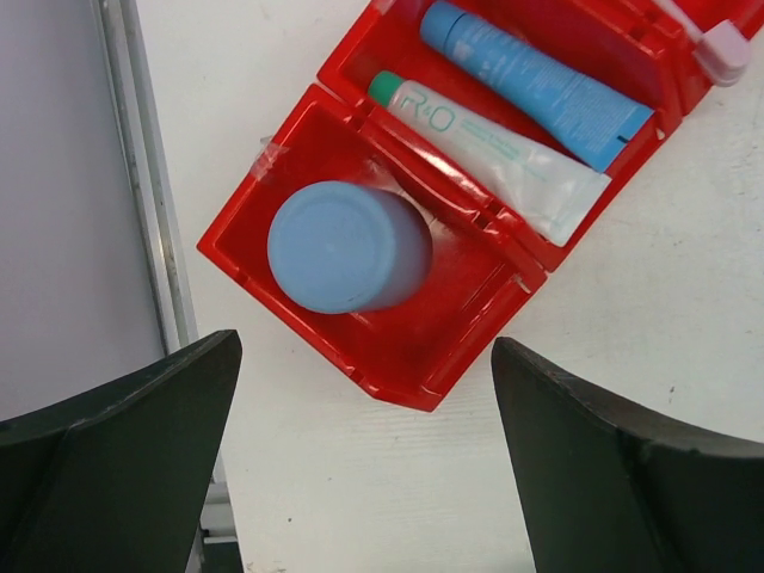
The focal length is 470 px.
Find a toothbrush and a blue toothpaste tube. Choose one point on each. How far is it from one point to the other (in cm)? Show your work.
Toothbrush: at (722, 48), depth ≈ 23.2 cm
Blue toothpaste tube: at (590, 118), depth ≈ 27.0 cm
Offset across the image ≈ 5.4 cm
Depth offset = 27.0 − 23.2 = 3.8 cm
Straight-line distance = √(offset across the image² + depth offset²) = √(5.4² + 3.8²) = 6.6 cm
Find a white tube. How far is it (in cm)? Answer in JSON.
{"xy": [553, 190], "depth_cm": 27.2}
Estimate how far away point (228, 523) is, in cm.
38.4
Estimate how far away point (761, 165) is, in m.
0.30
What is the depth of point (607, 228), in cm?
31.7
